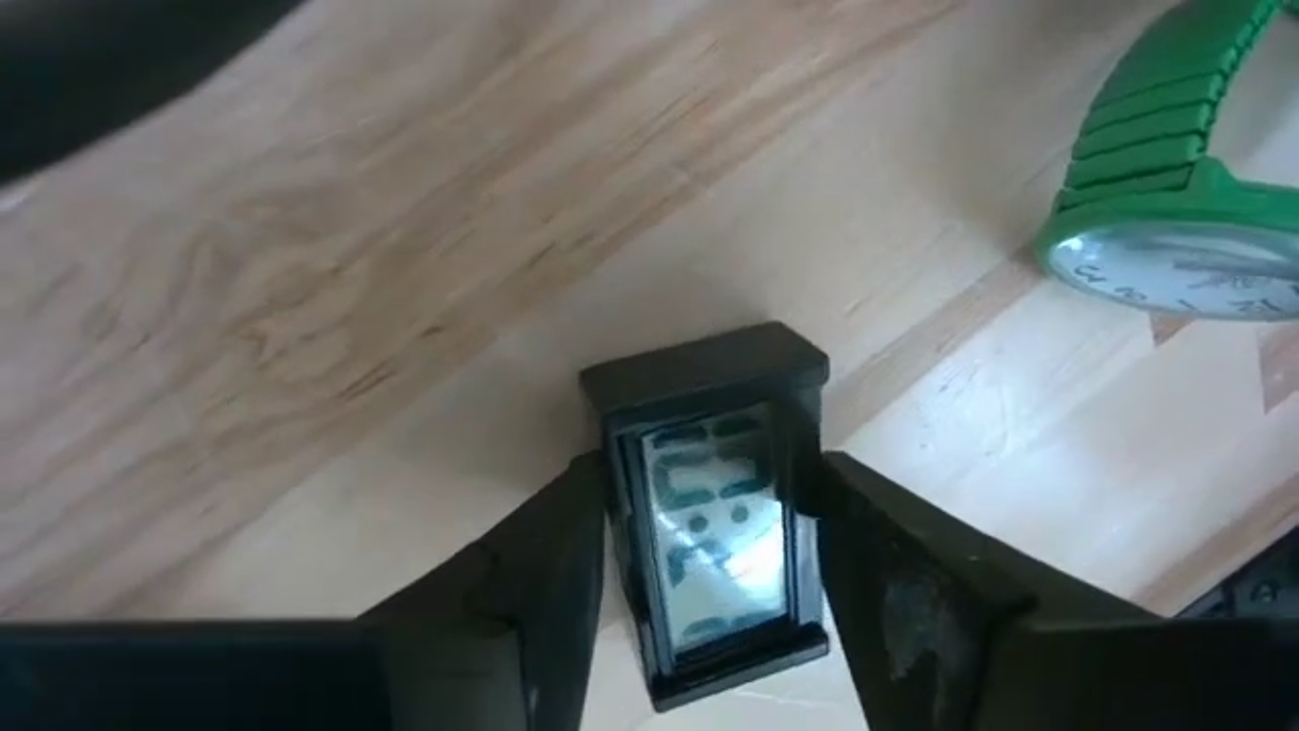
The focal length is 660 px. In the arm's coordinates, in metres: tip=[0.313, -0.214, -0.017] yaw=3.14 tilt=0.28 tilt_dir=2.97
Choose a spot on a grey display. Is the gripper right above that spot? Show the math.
Grey display: at (707, 407)
Going straight down, the gripper lands at: (714, 487)
Gap right in the picture ≈ -0.008 m
Gap up in the picture ≈ 0.024 m
Picture right, in the arm's axes = (cos(yaw), sin(yaw)) = (cos(3.14), sin(3.14)) = (-1.000, 0.002)
Picture up, in the arm's axes = (-sin(yaw), cos(yaw)) = (-0.002, -1.000)
Move = gap right × picture right + gap up × picture up = -0.008 × (-1.000, 0.002) + 0.024 × (-0.002, -1.000) = (0.008, -0.024) m
Goal = tip + move = (0.313, -0.214) + (0.008, -0.024) = (0.321, -0.238) m
Length of the move = √(0.008² + (-0.024)²) = 0.025 m
Lined up (within 0.02 m)? 0.025 ≥ 0.02, so no
